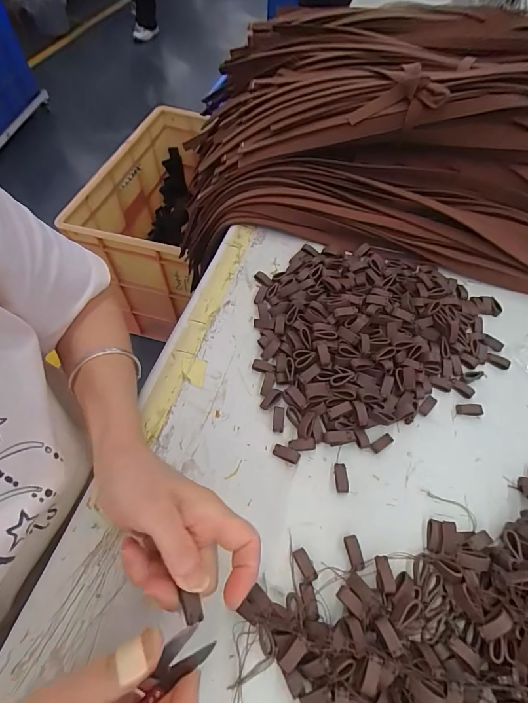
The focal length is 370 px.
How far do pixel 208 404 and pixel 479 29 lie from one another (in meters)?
0.711

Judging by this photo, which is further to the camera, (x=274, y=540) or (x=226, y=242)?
(x=226, y=242)

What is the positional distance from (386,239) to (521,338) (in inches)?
7.39

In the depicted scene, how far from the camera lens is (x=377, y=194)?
457mm

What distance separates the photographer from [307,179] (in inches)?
18.27

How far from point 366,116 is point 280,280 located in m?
0.231

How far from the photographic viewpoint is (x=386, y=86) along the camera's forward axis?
0.438 meters

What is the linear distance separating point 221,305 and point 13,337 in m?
0.200

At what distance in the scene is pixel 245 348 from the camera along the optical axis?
38.0 centimetres

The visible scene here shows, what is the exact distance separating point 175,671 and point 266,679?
8.7cm

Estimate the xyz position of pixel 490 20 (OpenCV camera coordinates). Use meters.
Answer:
(0.351, -0.511, 0.570)

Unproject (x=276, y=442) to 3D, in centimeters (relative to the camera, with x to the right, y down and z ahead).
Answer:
(1.1, 8.2, 33.0)

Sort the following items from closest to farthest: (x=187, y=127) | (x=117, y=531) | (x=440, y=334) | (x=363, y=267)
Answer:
(x=117, y=531)
(x=440, y=334)
(x=363, y=267)
(x=187, y=127)

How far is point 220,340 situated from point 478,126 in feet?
1.283

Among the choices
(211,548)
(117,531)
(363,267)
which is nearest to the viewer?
(211,548)

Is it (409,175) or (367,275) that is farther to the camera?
(409,175)

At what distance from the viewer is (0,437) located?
0.222m

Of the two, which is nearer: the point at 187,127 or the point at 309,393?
the point at 309,393

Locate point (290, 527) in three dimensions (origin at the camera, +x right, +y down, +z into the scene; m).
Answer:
(0.021, 0.141, 0.295)

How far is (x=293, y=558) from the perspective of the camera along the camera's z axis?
0.925ft

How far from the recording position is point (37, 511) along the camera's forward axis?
9.84 inches

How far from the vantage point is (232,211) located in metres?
0.467

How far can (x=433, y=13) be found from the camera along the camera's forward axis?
63.2cm
